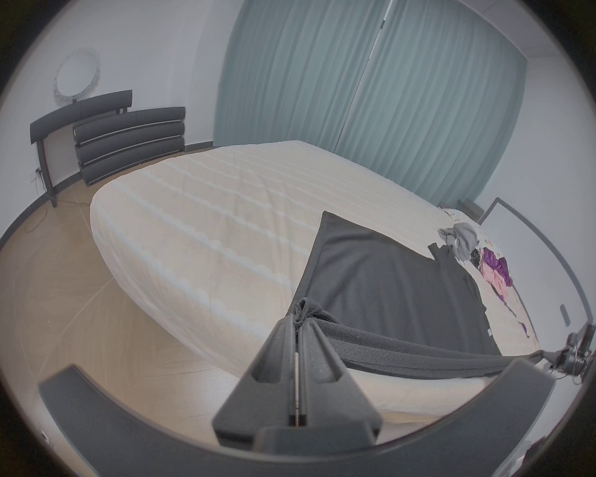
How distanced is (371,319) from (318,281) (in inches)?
3.88

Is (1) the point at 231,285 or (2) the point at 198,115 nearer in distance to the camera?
(1) the point at 231,285

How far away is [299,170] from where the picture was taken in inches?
23.72

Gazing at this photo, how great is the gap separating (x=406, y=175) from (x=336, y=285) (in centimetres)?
173.1

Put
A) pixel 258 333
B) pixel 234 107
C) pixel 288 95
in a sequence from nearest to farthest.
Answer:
pixel 258 333
pixel 288 95
pixel 234 107

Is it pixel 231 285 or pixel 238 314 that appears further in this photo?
pixel 231 285

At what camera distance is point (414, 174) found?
136.0 cm

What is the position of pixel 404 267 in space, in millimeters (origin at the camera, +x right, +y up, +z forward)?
(244, -65, 325)

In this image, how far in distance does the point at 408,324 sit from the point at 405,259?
0.182 meters

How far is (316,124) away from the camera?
56.55 inches

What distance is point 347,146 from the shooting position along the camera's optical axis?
57.27 inches

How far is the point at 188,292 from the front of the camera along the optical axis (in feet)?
0.584

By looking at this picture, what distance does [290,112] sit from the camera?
1442 mm

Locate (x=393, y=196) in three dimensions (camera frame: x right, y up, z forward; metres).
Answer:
(0.530, 0.235, 0.794)

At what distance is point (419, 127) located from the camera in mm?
1101

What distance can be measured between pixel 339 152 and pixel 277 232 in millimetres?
1570

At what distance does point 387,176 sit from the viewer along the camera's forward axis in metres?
1.478

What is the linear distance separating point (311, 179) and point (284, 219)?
299 mm

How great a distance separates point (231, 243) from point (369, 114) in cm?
172.3

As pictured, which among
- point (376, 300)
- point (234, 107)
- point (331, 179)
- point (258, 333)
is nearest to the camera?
point (258, 333)

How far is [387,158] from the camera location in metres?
1.380

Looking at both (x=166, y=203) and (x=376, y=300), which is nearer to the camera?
(x=376, y=300)

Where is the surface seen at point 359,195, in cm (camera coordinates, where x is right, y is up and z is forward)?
(24.4, 17.2, 60.0)
